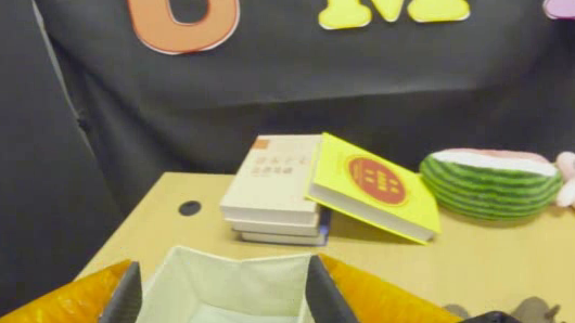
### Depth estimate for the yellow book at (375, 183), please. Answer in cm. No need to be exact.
63 cm, roughly.

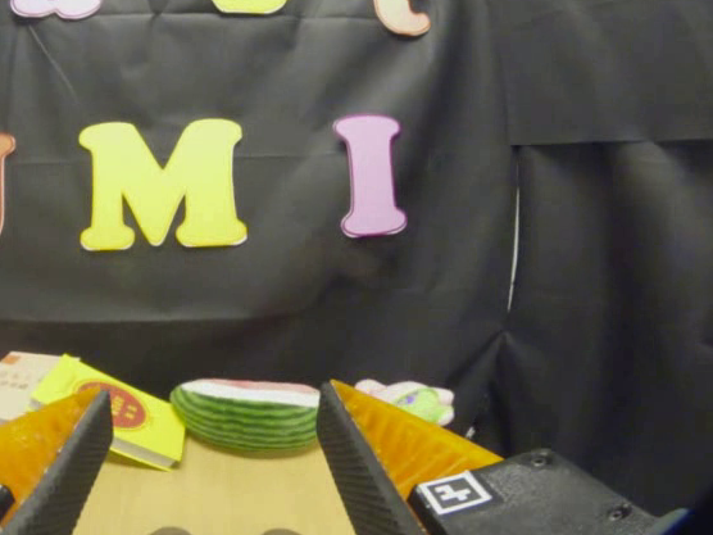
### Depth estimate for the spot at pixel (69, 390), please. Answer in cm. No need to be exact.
54 cm, roughly.

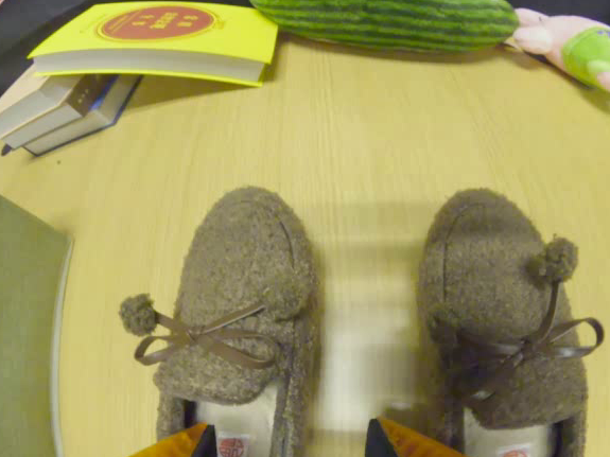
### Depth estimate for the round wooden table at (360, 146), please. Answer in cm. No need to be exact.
27 cm, roughly.

